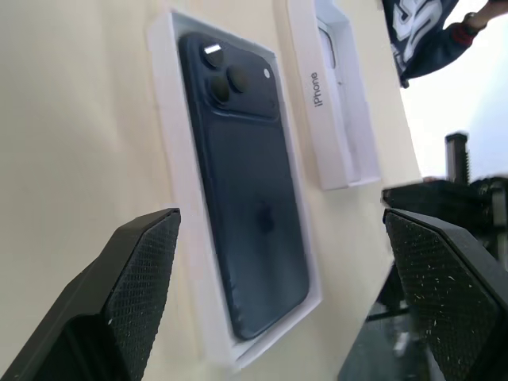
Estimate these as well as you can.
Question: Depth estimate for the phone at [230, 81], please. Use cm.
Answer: 16.7 centimeters

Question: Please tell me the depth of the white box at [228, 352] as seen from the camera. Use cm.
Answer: 14.6 centimeters

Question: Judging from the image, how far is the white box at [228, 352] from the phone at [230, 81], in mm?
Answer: 136 millimeters

